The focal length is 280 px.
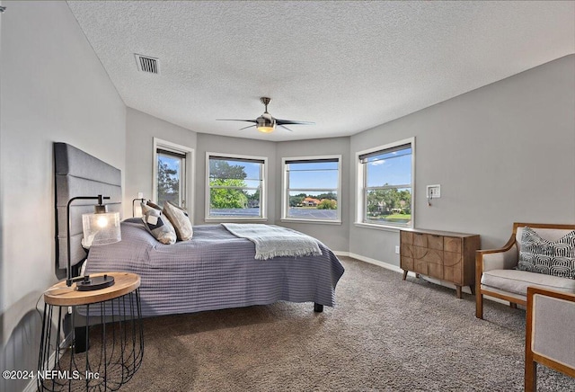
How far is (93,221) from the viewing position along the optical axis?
1590 mm

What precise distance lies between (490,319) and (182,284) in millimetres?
2798

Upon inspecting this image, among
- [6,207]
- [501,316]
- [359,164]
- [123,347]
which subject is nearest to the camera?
[6,207]

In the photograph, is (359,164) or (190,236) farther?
(359,164)

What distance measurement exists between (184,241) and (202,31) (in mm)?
1829

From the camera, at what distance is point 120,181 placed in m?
3.64

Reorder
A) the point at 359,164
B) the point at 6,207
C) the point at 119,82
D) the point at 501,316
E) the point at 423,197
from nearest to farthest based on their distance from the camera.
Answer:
the point at 6,207 → the point at 501,316 → the point at 119,82 → the point at 423,197 → the point at 359,164

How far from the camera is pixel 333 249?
230 inches

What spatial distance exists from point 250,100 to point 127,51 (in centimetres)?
154

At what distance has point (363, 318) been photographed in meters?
2.63

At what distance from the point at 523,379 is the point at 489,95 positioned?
291 cm

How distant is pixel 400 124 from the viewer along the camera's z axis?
4551 mm

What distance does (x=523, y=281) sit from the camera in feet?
7.59

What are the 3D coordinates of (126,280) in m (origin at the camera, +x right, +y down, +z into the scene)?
(-0.98, 0.51, 1.72)

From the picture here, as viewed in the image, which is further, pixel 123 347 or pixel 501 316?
pixel 501 316

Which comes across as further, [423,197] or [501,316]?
[423,197]

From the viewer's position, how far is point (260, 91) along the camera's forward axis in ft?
11.5

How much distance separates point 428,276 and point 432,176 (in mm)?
1380

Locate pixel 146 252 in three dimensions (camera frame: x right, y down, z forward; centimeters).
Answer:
(-109, 43, 218)

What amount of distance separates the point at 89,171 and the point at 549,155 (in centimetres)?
420

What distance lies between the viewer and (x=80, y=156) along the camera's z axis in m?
2.10

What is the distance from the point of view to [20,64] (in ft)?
4.77

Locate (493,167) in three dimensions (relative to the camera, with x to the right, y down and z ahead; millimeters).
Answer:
(2370, -325, 3248)
